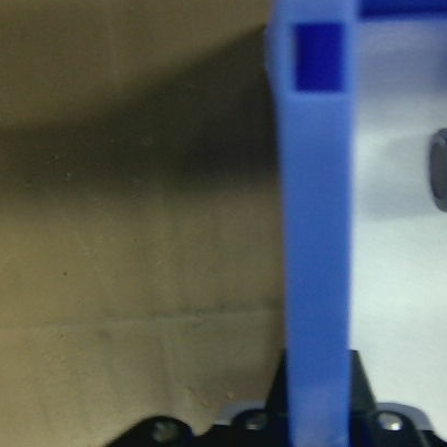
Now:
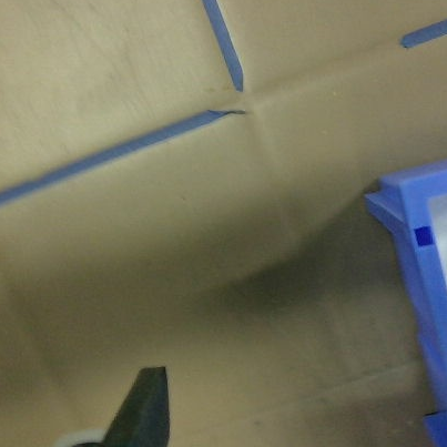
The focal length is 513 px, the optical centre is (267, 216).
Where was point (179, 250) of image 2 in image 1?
out of view
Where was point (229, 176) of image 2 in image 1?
out of view
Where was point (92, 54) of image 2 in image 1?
out of view
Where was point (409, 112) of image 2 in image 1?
out of view
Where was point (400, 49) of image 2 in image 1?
out of view
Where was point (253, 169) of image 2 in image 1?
out of view
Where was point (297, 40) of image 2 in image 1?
out of view
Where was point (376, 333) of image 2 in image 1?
[218, 255]
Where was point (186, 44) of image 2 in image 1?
out of view
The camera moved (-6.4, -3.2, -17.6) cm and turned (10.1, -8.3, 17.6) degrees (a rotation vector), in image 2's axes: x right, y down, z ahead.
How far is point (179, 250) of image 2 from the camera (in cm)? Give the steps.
In image 1: out of view, so can't triangulate
Depth by eye: about 41.4 cm
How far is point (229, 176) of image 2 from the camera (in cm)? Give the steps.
In image 1: out of view, so can't triangulate
Depth by eye: about 40.2 cm
